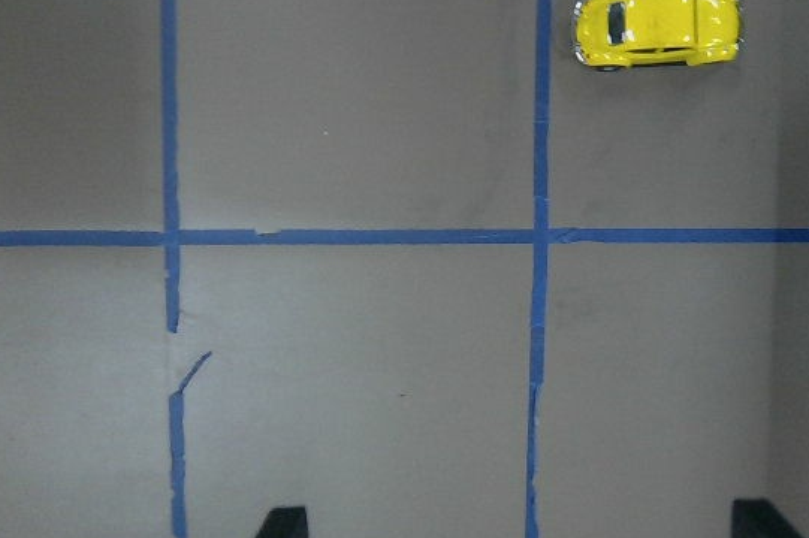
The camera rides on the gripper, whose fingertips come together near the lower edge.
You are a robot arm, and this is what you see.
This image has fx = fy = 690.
remaining fingertip advance to the yellow beetle car in inches?

11.6 inches

Where does the yellow beetle car sit, left or right, with respect to the gripper?

Right

Does the hand have to go higher or lower in its camera image to point at the yellow beetle car?

Up

